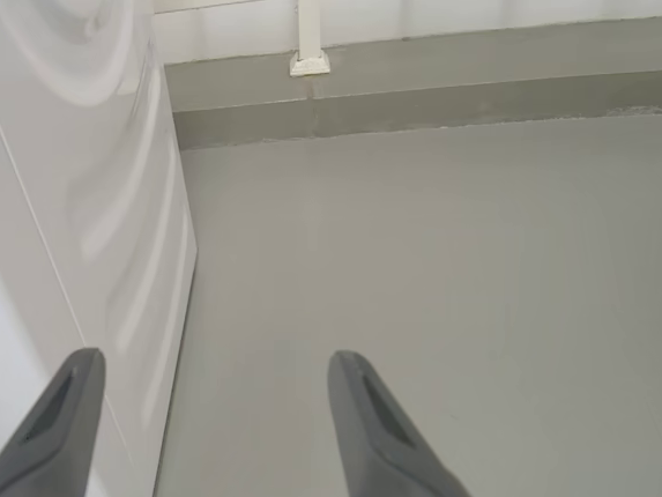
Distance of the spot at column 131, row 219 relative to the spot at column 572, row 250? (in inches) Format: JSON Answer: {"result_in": 22.8}
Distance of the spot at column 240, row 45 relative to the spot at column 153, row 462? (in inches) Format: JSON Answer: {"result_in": 37.0}
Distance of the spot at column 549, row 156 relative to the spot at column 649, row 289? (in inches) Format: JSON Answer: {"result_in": 13.1}
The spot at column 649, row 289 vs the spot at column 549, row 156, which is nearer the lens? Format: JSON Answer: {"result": "spot at column 649, row 289"}
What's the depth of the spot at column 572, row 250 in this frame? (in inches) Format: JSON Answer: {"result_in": 32.0}
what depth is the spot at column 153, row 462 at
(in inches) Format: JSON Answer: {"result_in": 19.4}
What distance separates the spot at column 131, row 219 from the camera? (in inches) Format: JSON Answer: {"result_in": 19.1}
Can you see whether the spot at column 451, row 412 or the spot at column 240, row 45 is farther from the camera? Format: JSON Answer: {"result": "spot at column 240, row 45"}
